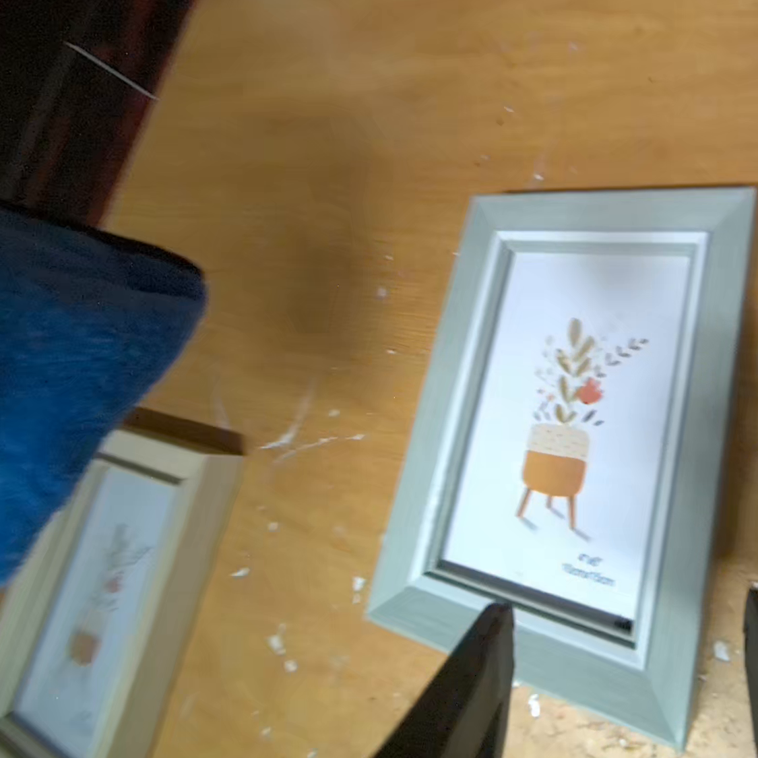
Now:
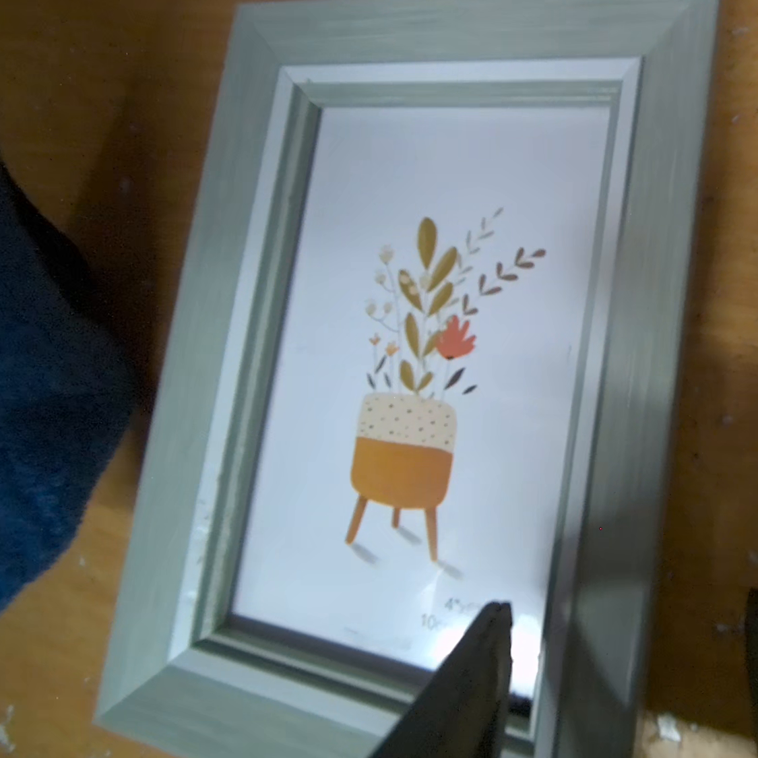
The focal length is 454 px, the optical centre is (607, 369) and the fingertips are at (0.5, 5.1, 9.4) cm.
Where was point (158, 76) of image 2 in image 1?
[404, 226]
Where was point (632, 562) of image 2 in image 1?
[697, 539]
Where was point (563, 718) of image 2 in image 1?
[653, 633]
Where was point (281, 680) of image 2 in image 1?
[477, 597]
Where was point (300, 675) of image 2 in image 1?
[489, 595]
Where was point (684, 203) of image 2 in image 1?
[734, 314]
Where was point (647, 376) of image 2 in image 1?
[709, 420]
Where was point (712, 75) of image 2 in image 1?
[751, 243]
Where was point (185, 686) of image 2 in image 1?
[419, 598]
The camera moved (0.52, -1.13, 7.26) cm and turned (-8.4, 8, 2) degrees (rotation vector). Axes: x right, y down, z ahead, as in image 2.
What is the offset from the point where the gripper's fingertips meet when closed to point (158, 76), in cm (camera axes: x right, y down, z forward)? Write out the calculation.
Match in image 1: (404, 226)
Lens distortion: small
With the camera's turn undone = (404, 226) rotated by (8.4, -8, -2) degrees = (299, 143)
Disparity in x = 299 - 158 = 141 px
Pixels from centre = 299 - 607 = -308 px
Depth = (focal length × move right - pixels from centre × move ahead) / disparity = (454 × 0.52 - (-308) × 7.26) / 141 = (236.08 - (-2236.08)) / 141 = 2472.16 / 141 = 17.5 cm
Right of the camera ≈ -17.4 cm
Down from the camera ≈ -10.5 cm
From the fingertips = (right, down, depth) - fingertips = (-17.4, -10.5, 17.5) - (0.5, 5.1, 9.4) = (-17.9, -15.6, 8.1) cm
Between the fingers? no
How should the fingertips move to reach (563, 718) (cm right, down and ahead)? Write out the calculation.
Match in image 1: (653, 633)
Lens distortion: small
With the camera's turn undone = (653, 633) rotated by (8.4, -8, -2) degrees = (596, 549)
Disparity in y = 549 - 718 = -169 px
Pixels from centre = 549 - 369 = 180 px
Depth = (focal length × move down - pixels from centre × move ahead) / disparity = (454 × (-1.13) - 180 × 7.26) / (-169) = (-513.02 - 1306.8) / (-169) = -1819.82 / (-169) = 10.8 cm
Right of the camera ≈ -1.0 cm
Down from the camera ≈ 7.8 cm
From the fingertips = (right, down, depth) - fingertips = (-1.0, 7.8, 10.8) - (0.5, 5.1, 9.4) = (-1.5, 2.7, 1.4) cm
Between the fingers? no
